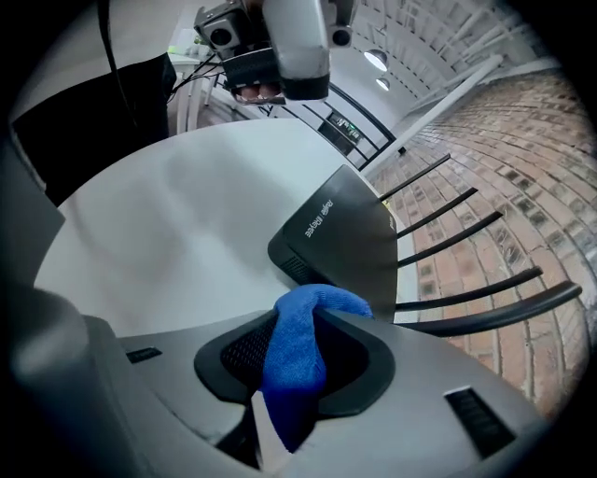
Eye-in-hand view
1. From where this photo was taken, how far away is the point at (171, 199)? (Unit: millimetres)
122 millimetres
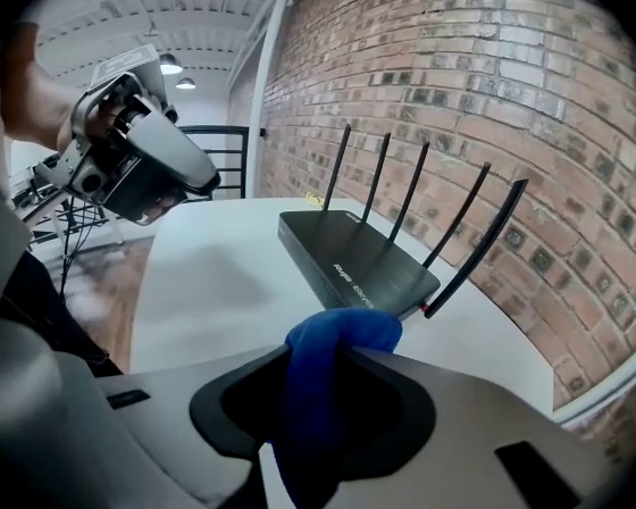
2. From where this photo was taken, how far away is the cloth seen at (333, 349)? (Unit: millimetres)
100 millimetres
